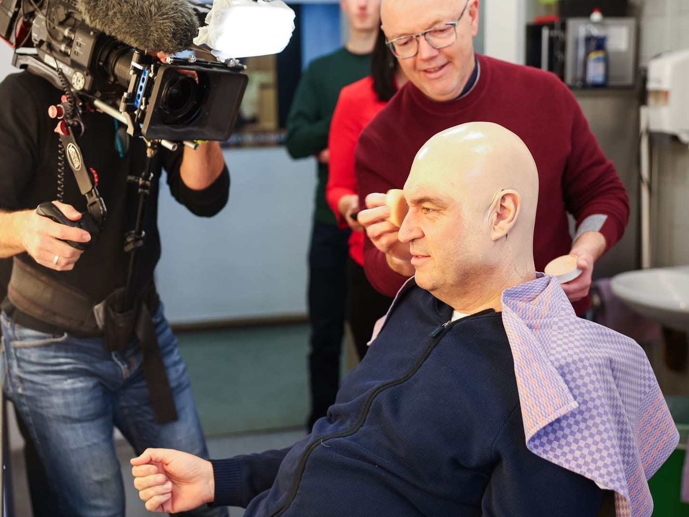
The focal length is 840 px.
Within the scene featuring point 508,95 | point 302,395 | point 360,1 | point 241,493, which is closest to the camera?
point 241,493

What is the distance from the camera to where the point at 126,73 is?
150 centimetres

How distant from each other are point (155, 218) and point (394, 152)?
0.58m

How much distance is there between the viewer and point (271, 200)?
202 inches

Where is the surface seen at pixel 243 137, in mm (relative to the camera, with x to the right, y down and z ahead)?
(-606, -726, 5035)

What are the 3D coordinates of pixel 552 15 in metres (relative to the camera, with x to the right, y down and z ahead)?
(0.84, -0.99, 3.46)

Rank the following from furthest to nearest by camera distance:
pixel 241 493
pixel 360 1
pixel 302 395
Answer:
pixel 302 395 → pixel 360 1 → pixel 241 493

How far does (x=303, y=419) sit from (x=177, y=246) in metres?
1.65

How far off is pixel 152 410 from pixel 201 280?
10.9ft

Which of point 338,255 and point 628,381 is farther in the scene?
point 338,255

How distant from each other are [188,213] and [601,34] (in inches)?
104

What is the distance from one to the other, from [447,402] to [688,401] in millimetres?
1901

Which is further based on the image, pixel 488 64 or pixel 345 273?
pixel 345 273

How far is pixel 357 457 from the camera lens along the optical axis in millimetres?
1241

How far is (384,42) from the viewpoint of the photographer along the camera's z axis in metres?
2.28

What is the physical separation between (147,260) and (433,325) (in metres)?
0.77

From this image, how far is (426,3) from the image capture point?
1.60m

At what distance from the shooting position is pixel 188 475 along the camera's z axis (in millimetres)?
1394

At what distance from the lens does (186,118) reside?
1.55 m

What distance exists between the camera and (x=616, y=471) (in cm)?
109

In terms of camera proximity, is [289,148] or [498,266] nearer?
[498,266]

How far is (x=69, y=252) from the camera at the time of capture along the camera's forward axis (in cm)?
145

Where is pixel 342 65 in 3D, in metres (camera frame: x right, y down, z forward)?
(-0.01, -0.70, 3.06)
